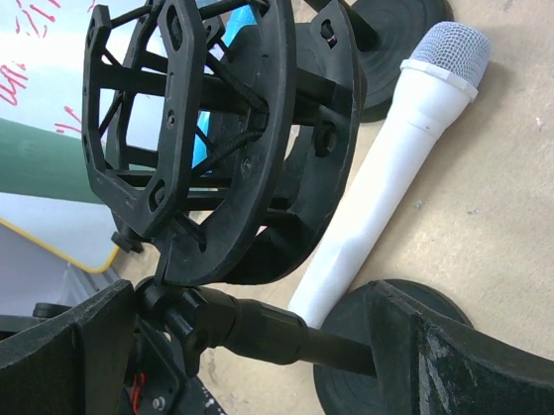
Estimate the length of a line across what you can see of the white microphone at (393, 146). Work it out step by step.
Actual span: about 20.9 cm
Endpoints: (289, 303), (473, 28)
Apparent span = sqrt((473 - 289)^2 + (303 - 28)^2) = 331 px
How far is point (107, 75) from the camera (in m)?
0.137
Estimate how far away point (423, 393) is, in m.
0.100
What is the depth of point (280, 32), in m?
0.092
